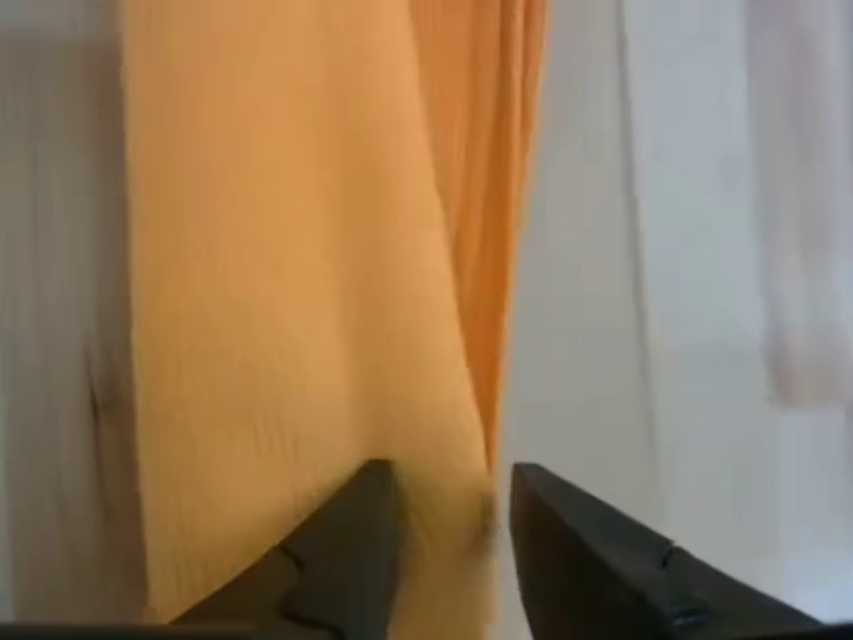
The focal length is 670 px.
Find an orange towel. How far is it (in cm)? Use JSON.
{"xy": [329, 113], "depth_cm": 11.2}
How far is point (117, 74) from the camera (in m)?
0.101
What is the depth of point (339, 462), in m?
0.110
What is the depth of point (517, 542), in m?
0.099
